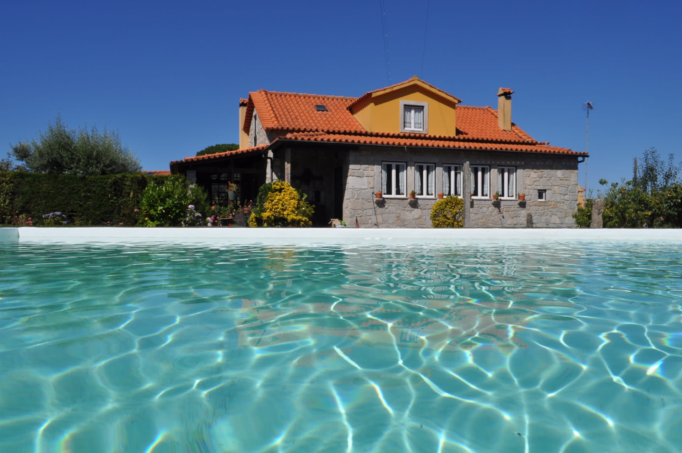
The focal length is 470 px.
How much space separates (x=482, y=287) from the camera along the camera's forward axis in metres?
5.64

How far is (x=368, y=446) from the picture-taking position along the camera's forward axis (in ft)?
6.84

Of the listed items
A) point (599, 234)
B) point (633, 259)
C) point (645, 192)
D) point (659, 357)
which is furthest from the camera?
point (645, 192)

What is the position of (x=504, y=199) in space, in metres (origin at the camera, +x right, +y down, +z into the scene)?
(6.98, -1.15, 19.92)

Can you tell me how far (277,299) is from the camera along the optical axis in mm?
4938

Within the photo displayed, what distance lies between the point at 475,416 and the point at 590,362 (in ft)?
3.98

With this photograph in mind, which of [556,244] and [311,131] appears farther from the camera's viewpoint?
[311,131]

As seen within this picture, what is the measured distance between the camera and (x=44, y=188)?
55.1 feet

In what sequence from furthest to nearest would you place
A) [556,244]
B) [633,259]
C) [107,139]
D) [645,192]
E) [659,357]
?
[107,139]
[645,192]
[556,244]
[633,259]
[659,357]

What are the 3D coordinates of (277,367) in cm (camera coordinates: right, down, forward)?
(-40, 89, 295)

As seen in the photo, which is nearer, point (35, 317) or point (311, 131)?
point (35, 317)

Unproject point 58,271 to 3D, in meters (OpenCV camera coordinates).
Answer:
(-4.17, 0.66, 6.87)

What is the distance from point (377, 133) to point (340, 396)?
17.8 meters

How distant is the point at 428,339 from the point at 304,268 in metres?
4.04

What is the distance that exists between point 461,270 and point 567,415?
4.84 meters

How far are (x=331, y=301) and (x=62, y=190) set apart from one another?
621 inches

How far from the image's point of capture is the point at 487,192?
19797 millimetres

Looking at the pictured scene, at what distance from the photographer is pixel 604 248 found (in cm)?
1160

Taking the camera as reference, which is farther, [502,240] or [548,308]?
[502,240]

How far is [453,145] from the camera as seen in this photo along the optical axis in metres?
18.9

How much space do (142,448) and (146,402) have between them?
44 cm

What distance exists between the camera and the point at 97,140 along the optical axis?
2136cm

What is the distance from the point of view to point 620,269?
7.51 m
